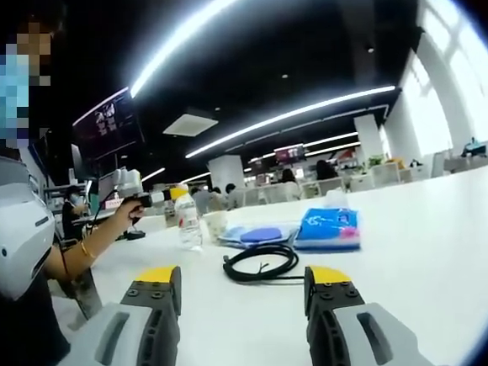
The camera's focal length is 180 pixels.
Q: What is the maximum extent of the bottle at (190, 231)? Round it. Don't use digits.
A: Fourteen centimetres.
Q: which is deeper the bottle at (190, 231) or the blue tissue pack at (326, 228)
A: The bottle.
